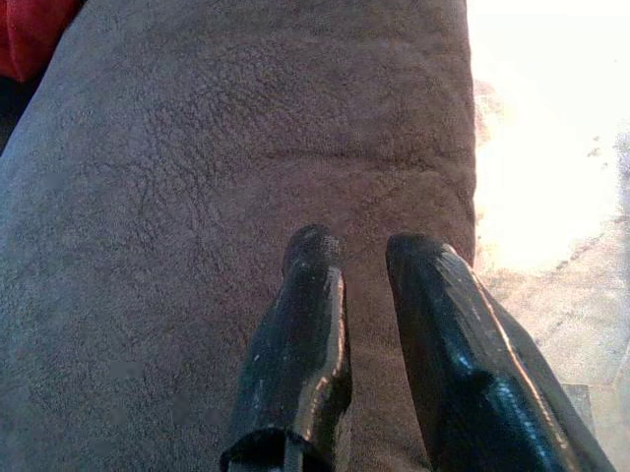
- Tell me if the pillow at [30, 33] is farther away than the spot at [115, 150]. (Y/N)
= Y
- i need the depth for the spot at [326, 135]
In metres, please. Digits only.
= 0.151
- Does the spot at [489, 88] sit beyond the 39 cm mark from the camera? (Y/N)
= Y
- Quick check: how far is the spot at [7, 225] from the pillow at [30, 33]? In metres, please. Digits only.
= 0.144
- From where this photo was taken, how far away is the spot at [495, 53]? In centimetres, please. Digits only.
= 83.4
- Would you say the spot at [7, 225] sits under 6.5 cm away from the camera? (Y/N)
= N
